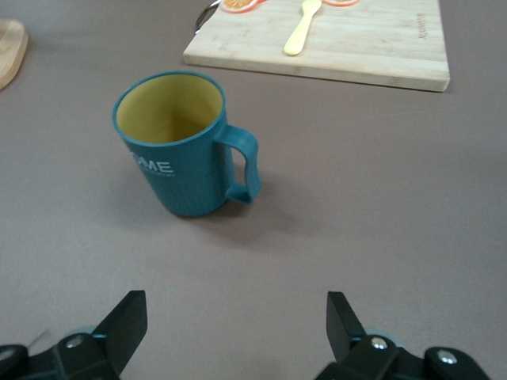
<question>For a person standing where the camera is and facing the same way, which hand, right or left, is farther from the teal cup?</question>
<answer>right</answer>
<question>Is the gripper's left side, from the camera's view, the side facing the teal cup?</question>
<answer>yes</answer>
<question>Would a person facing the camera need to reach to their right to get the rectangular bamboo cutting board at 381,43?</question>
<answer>no</answer>
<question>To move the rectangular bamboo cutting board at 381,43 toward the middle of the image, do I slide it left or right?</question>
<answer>left</answer>
